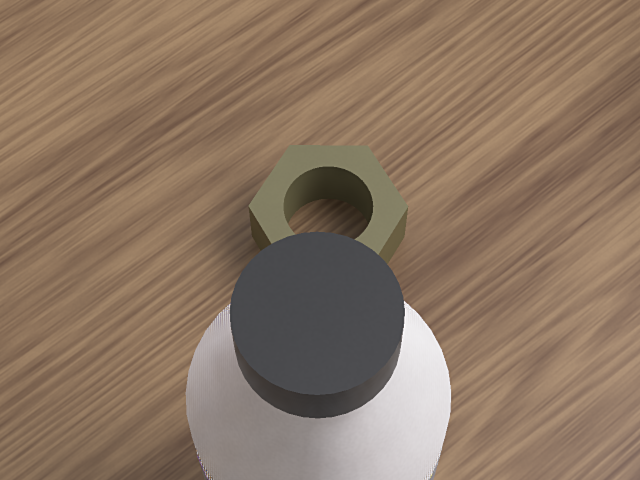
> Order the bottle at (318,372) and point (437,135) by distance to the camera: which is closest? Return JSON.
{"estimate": "bottle at (318,372)"}
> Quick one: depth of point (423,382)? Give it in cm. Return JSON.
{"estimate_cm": 26.0}
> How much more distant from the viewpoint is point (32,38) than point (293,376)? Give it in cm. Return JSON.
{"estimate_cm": 19.8}
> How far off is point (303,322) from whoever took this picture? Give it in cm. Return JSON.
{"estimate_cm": 23.2}
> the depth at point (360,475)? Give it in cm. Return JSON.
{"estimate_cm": 25.5}
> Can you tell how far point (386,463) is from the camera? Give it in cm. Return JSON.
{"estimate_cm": 25.6}
